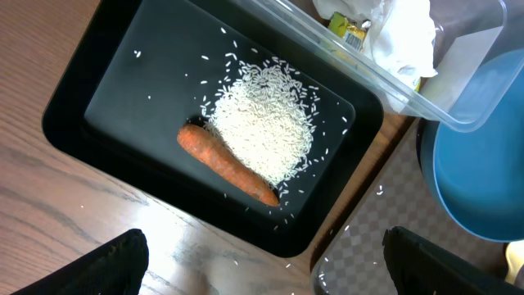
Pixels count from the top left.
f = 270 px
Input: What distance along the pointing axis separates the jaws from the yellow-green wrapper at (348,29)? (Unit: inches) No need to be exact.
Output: 8 inches
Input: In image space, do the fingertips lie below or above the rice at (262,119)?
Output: Below
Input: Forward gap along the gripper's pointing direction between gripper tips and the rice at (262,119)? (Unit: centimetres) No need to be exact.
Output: 20 centimetres
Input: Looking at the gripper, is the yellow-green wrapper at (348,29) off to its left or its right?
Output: Right
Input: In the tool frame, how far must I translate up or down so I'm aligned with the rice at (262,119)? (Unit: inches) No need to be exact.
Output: Down 1 inch
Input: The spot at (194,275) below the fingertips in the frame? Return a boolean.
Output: True
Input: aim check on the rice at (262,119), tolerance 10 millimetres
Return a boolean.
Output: False
